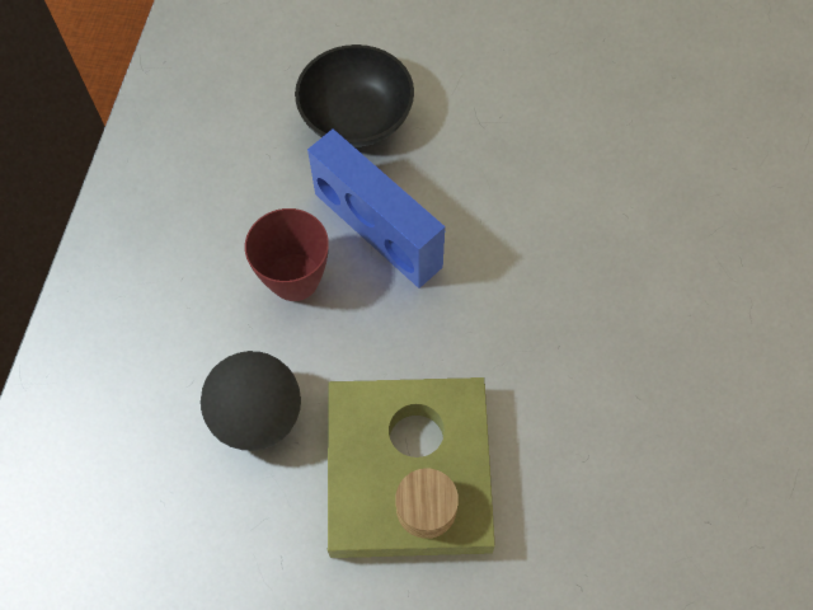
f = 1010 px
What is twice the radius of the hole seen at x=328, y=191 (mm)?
26
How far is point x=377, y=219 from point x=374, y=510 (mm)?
202
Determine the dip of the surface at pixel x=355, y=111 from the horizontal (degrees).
0
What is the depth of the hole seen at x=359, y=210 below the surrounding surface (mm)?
3
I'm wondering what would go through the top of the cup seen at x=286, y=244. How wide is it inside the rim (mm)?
56
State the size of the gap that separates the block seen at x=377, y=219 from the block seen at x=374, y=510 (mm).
81
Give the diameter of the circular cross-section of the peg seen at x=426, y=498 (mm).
39
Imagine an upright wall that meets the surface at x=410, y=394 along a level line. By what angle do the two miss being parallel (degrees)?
90
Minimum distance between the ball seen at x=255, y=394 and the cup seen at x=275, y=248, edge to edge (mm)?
48
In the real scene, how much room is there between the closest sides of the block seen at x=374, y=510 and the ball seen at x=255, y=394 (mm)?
19
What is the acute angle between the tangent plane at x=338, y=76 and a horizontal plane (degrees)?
47
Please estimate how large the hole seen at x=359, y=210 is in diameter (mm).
31
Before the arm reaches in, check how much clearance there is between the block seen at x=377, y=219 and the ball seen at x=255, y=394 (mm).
117
